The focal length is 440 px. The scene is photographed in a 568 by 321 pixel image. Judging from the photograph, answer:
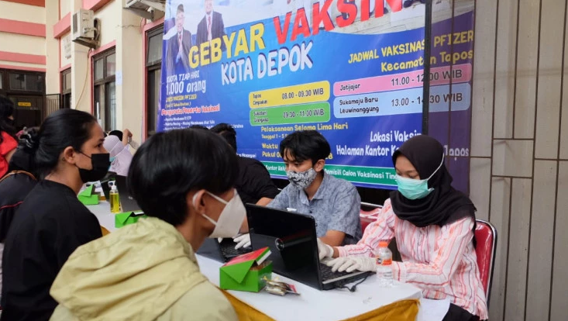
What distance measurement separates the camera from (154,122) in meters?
5.66

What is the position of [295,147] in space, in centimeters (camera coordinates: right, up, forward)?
(5, 6, 204)

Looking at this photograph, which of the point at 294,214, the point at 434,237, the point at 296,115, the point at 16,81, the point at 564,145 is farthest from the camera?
the point at 16,81

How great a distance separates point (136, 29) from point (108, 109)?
1737 mm

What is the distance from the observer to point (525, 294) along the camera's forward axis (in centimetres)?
210

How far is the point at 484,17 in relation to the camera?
2177 mm

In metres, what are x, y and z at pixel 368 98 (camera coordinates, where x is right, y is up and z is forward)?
(0.47, 0.34, 2.43)

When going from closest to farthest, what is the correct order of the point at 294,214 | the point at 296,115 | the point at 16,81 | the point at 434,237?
the point at 294,214
the point at 434,237
the point at 296,115
the point at 16,81

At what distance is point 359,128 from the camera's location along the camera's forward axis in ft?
8.17

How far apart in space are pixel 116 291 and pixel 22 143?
1150mm

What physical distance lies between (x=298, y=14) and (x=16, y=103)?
27.7ft

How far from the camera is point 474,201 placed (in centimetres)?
224

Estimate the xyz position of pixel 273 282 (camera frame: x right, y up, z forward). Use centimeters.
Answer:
(-3, -36, 130)

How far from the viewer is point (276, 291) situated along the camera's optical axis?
127 cm

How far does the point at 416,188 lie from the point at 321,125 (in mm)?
1204

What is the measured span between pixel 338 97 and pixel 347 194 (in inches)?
31.7

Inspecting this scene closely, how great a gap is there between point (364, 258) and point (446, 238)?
300 mm

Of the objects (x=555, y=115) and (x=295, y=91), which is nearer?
(x=555, y=115)

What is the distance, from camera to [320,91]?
2.72 m

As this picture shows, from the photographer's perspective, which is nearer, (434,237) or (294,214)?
(294,214)

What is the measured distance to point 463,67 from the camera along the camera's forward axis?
83.1 inches

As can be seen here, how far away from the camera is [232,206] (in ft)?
2.89

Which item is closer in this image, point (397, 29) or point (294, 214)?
point (294, 214)
